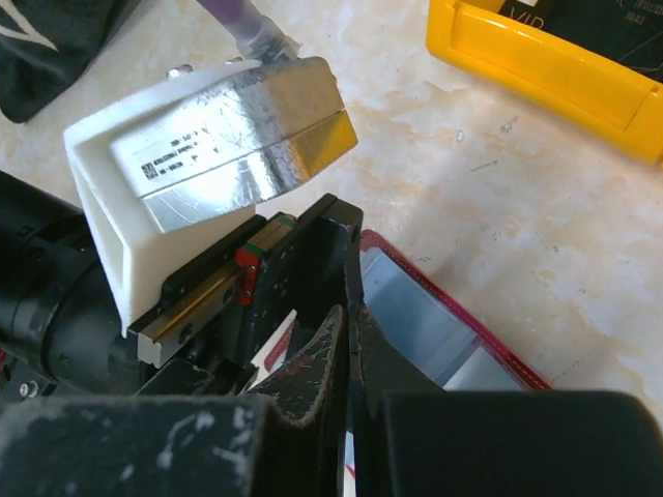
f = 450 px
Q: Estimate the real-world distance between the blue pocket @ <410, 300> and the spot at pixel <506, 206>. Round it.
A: 7 cm
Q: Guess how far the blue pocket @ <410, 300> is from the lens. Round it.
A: 22 cm
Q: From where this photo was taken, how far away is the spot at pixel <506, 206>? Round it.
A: 22 cm
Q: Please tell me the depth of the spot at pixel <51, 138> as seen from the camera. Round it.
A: 44 cm
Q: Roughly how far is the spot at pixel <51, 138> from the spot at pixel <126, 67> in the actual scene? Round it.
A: 11 cm
